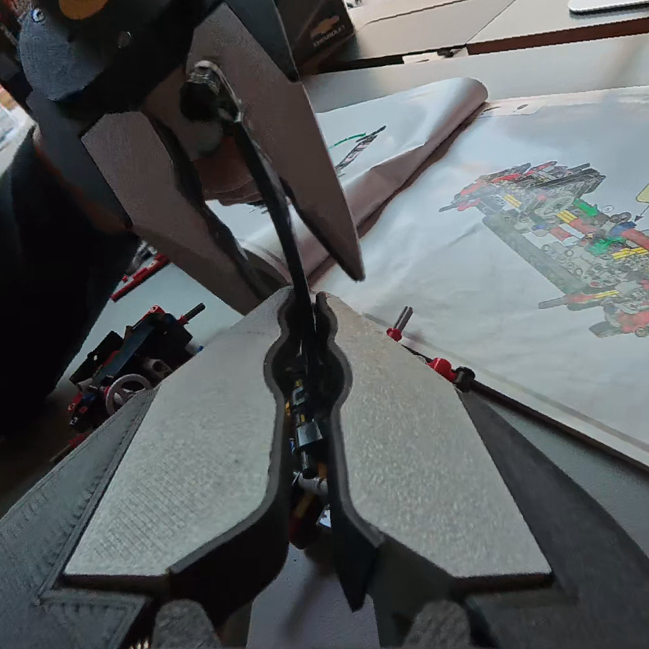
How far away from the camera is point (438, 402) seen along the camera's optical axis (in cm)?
9.4

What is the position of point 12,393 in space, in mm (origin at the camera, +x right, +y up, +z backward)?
(-212, -48, -333)

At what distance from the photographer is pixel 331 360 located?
10.8 centimetres

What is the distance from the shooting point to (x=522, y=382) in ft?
0.616

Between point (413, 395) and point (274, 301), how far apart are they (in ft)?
0.149

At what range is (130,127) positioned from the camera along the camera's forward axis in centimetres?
17.2

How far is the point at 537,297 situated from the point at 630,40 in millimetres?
218

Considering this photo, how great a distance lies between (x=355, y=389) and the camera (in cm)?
9.7

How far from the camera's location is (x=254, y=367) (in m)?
0.101

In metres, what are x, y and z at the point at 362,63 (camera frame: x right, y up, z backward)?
(0.042, 0.292, -0.582)

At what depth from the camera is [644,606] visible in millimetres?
61

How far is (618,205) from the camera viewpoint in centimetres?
22.9

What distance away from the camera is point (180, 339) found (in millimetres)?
258

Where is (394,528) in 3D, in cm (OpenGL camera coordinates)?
(1.0, -2.9, -6.9)
